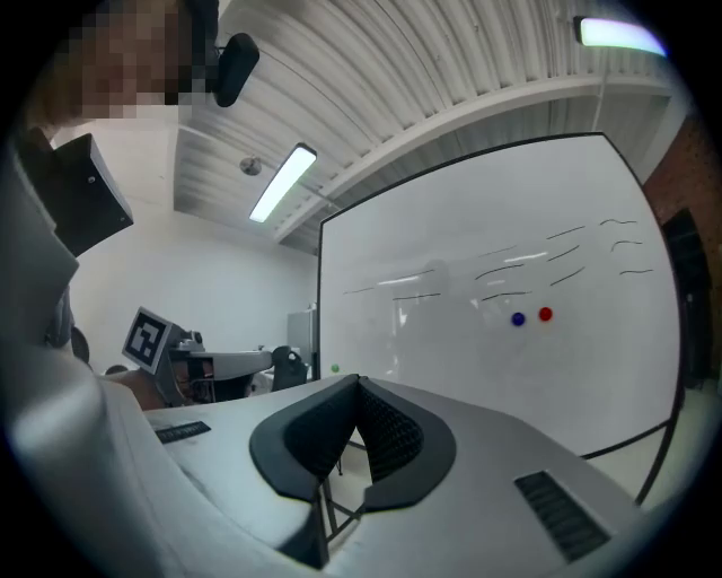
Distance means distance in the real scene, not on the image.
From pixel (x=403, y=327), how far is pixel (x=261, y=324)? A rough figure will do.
Around 2.8 metres, point to point.
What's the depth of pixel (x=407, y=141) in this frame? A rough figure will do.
Roughly 1.3 metres from the viewpoint.
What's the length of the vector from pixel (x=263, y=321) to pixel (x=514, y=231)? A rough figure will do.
About 3.1 metres.
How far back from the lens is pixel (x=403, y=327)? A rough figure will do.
It's about 0.5 metres away.
